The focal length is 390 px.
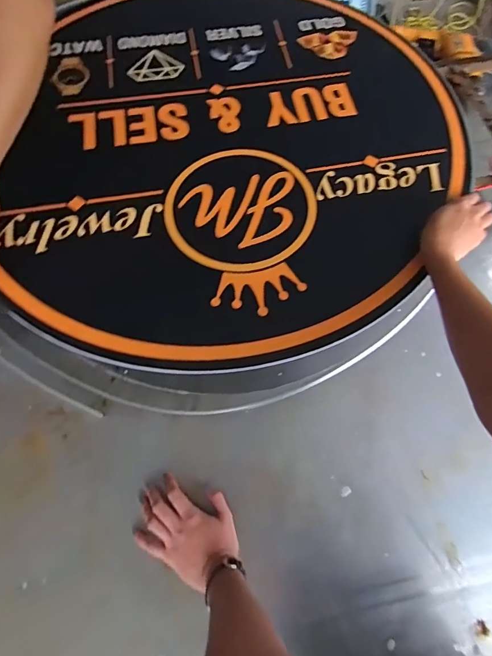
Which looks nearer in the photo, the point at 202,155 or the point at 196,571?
the point at 196,571

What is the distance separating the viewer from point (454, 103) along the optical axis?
26.07 inches

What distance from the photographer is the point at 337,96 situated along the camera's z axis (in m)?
0.69

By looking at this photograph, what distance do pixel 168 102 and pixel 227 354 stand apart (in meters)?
0.49

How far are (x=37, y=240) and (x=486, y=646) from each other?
32.89 inches

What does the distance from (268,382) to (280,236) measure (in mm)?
229

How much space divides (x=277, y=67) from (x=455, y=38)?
547 millimetres

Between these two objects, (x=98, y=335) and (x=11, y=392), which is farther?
(x=11, y=392)

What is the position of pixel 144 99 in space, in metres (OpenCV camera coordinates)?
(-0.187, -0.427, 0.702)

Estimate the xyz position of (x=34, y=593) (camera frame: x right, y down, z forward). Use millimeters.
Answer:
(-280, 352, 595)

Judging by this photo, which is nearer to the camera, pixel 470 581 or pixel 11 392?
pixel 470 581

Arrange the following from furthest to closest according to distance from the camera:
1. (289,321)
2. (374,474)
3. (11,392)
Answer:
(11,392) → (374,474) → (289,321)

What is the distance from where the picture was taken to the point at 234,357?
0.53 m

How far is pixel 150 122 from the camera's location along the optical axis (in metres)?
0.68

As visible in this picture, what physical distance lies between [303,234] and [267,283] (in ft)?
0.33

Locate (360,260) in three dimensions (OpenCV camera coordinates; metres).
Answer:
(0.216, -0.130, 0.706)

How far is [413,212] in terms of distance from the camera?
24.50 inches

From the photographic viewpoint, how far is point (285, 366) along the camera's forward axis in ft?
2.06

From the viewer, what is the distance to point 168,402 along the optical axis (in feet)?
2.12

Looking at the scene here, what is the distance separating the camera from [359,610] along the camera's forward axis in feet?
1.83

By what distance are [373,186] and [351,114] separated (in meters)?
0.18

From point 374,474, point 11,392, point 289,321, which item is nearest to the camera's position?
point 289,321

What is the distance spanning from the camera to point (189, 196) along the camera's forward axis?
0.61 meters
